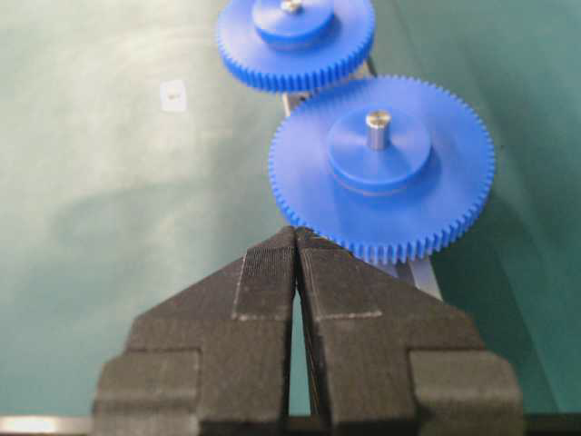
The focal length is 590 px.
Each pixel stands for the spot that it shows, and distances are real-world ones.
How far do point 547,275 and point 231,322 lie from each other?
0.273 m

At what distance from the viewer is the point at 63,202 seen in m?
0.391

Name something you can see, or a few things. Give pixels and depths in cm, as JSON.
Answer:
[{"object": "larger gear", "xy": [381, 177], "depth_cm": 29.4}, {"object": "small gear", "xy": [295, 37], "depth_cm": 31.2}]

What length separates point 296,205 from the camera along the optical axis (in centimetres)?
30.6

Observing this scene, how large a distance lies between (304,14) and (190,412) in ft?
0.921

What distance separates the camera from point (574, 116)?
37.2 centimetres

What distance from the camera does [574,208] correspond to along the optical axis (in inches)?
13.29

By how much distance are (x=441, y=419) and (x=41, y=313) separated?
318 millimetres

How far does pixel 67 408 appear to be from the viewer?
0.314 metres

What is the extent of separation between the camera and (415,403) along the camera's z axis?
0.251 feet

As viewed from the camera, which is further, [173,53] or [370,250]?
[173,53]

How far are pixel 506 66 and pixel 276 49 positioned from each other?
17.6 centimetres

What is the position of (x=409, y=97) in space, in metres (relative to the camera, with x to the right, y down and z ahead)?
(0.070, -0.073, 0.334)

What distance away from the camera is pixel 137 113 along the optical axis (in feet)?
1.398

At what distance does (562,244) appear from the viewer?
0.326 m

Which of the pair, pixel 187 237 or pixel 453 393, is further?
pixel 187 237

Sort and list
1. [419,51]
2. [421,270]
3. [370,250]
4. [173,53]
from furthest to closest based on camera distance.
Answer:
1. [173,53]
2. [419,51]
3. [421,270]
4. [370,250]

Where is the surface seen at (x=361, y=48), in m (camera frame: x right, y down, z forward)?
(0.040, -0.095, 0.316)
